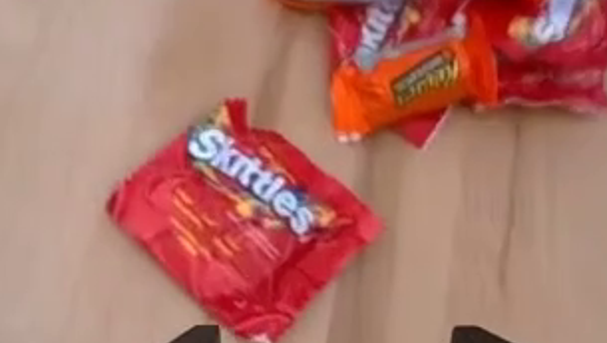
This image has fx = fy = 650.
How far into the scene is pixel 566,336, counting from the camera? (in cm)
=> Around 27.1 centimetres.
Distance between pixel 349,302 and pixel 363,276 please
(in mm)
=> Around 13 millimetres.
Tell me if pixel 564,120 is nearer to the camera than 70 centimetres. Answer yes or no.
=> Yes.
